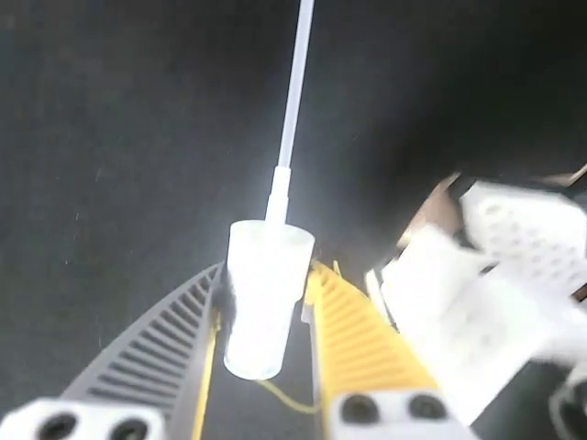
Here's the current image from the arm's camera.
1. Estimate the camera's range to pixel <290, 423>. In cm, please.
The depth is 28.6 cm.
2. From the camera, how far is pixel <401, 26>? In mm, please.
It's roughly 175 mm from the lens.
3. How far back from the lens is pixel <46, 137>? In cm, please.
About 20.2 cm.
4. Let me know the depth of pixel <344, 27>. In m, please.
Looks like 0.175 m.
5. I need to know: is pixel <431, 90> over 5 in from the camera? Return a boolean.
true
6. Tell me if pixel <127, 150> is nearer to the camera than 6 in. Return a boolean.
false
